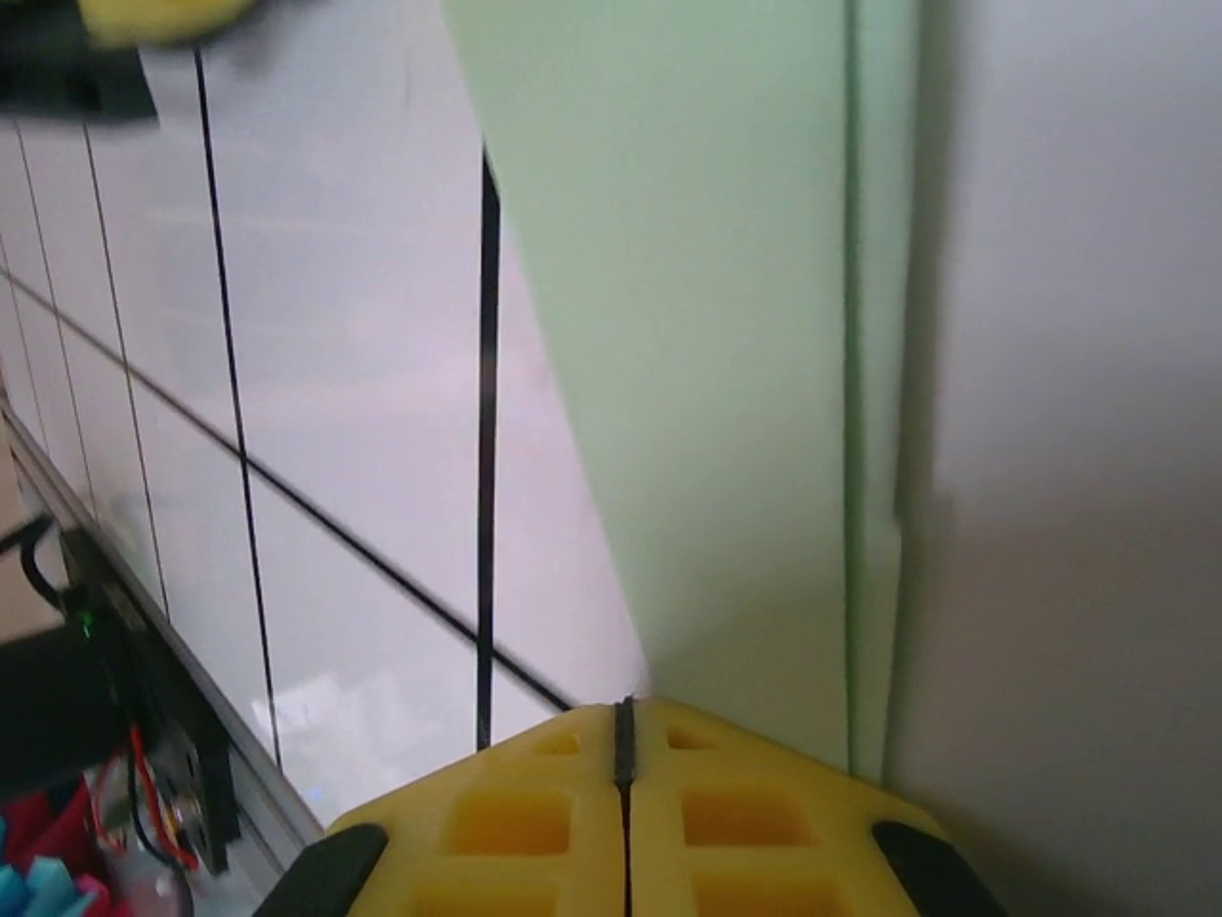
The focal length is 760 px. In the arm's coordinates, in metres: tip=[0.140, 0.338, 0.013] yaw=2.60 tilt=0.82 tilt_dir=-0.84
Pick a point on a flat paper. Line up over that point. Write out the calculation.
Flat paper: at (688, 344)
Spot straight below the gripper: (653, 729)
Gap right in the image ≈ 0.007 m
Gap up in the image ≈ 0.049 m
Image right, in the arm's axes = (cos(yaw), sin(yaw)) = (cos(2.60), sin(2.60)) = (-0.857, 0.516)
Image up, in the arm's axes = (-sin(yaw), cos(yaw)) = (-0.516, -0.857)
Move = gap right · image right + gap up · image up = 0.007 · (-0.857, 0.516) + 0.049 · (-0.516, -0.857) = (-0.031, -0.038) m
Goal = tip + move = (0.140, 0.338) + (-0.031, -0.038) = (0.109, 0.300) m
Distance to move = √((-0.031)² + (-0.038)²) = 0.049 m
Lined up before moving (within 0.02 m)? 0.049 ≥ 0.02, so no
